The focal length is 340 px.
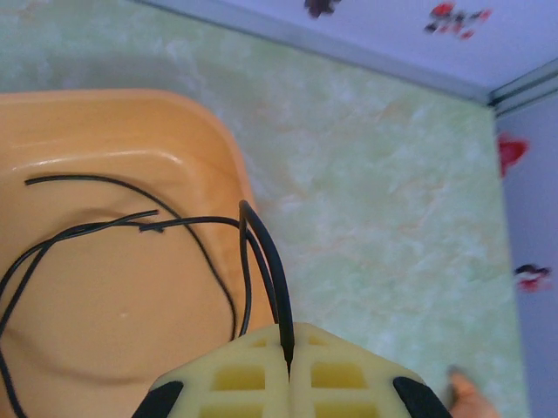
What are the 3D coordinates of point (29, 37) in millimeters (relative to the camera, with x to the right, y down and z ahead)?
(-171, -117, 228)

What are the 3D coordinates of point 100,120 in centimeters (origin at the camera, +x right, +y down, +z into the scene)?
(-10.5, -5.2, 19.6)

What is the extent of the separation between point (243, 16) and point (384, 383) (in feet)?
1.087

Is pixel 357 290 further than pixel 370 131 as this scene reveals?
No

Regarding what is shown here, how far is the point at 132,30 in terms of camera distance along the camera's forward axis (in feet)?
0.847

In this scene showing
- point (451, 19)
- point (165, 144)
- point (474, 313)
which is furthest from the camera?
point (474, 313)

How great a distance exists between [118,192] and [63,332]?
0.093 meters

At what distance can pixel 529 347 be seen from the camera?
43.6cm

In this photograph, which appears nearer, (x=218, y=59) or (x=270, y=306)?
(x=270, y=306)

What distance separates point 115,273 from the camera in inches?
8.77

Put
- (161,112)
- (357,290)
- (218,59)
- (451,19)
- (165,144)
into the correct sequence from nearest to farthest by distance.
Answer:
(161,112)
(165,144)
(218,59)
(357,290)
(451,19)

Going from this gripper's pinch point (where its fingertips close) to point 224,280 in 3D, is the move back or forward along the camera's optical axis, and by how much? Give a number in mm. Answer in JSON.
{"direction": "forward", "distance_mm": 155}

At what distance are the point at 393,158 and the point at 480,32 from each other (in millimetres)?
168

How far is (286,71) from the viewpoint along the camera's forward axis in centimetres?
31.0

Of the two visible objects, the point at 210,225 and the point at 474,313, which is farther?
the point at 474,313

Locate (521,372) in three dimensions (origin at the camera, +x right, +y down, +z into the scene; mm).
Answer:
(269, 182, 376)

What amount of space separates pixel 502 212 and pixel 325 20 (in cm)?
30.5

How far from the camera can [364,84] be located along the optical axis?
349mm

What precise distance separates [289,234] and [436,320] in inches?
7.12

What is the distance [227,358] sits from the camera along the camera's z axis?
0.073m

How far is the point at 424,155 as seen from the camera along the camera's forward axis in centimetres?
36.8

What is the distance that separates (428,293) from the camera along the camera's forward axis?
33.8cm

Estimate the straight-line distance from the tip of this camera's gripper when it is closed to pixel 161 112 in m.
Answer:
0.162

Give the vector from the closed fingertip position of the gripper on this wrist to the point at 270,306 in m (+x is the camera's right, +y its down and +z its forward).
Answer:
(-0.008, 0.023, 0.116)

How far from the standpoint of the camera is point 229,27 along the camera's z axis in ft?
0.985

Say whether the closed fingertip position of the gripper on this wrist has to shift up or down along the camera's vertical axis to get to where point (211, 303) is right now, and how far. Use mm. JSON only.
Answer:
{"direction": "down", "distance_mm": 31}

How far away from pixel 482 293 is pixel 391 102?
0.760 ft
